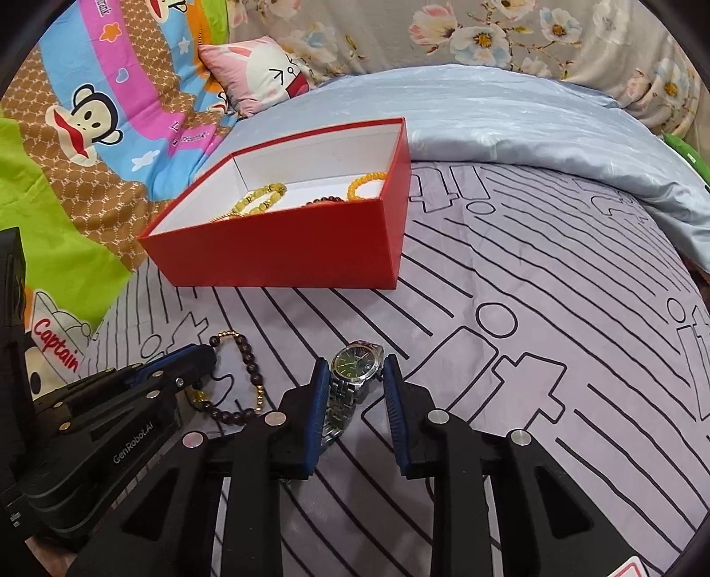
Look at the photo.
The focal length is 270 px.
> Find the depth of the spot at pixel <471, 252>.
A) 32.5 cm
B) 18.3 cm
B
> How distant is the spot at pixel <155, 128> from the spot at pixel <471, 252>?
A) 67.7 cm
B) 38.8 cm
A
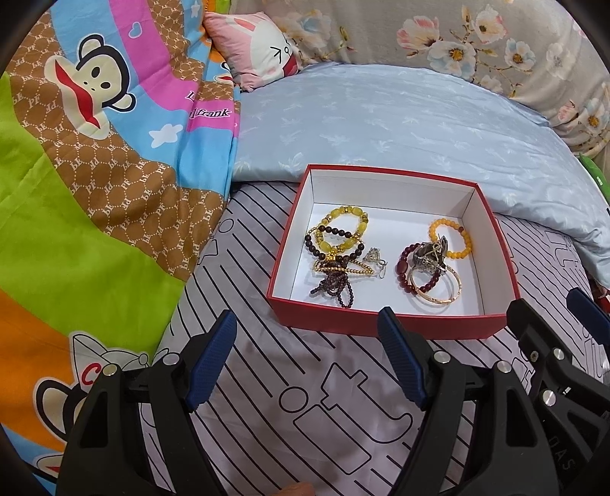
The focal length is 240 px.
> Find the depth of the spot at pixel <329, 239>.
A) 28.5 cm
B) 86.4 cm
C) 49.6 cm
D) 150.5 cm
A
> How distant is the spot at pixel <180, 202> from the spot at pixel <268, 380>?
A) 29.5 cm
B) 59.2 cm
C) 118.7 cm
A
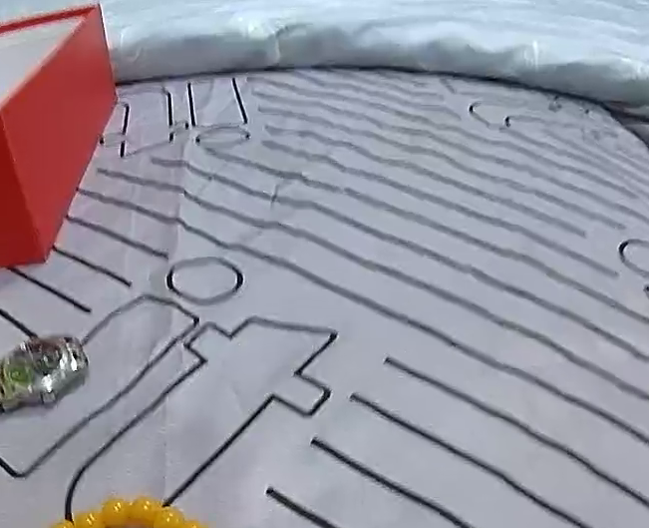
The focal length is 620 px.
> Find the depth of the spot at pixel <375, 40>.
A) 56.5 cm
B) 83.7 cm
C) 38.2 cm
C
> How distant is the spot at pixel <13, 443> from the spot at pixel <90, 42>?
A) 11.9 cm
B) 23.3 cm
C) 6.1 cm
B
